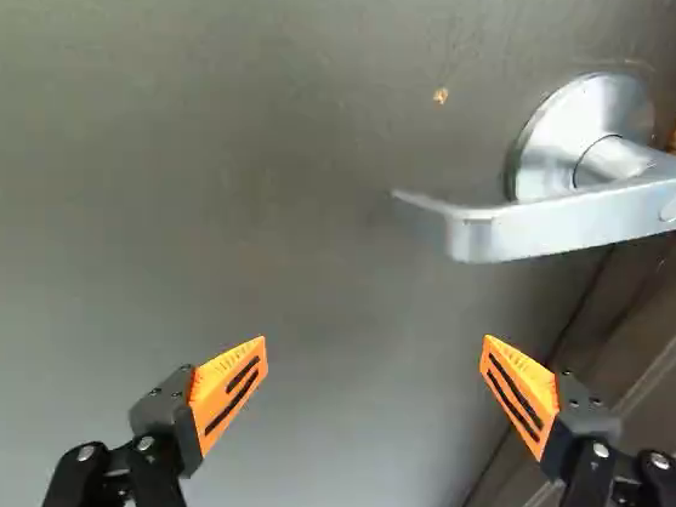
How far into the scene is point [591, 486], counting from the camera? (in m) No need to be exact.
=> 0.08
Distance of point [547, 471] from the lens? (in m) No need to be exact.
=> 0.10
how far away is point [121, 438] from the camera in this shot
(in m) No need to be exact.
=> 0.30
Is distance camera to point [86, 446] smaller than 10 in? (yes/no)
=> yes
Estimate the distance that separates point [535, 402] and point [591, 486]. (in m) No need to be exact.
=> 0.04
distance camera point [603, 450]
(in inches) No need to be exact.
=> 3
